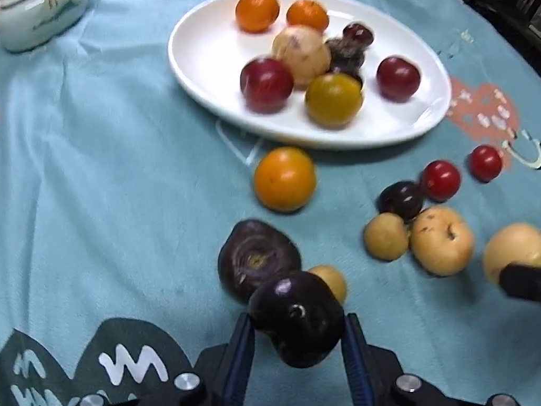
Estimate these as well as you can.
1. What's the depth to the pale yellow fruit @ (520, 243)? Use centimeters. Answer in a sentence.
The pale yellow fruit @ (520, 243) sits 13.0 cm from the camera.
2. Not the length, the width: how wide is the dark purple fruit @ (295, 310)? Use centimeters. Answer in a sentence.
The width across the dark purple fruit @ (295, 310) works out to 2.8 cm.
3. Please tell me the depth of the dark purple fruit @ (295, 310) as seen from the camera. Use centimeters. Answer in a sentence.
Seen from the camera, the dark purple fruit @ (295, 310) lies at a depth of 10.8 cm.
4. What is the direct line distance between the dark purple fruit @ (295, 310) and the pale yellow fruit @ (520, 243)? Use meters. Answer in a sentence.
The segment joining the dark purple fruit @ (295, 310) and the pale yellow fruit @ (520, 243) has a length of 0.113 m.
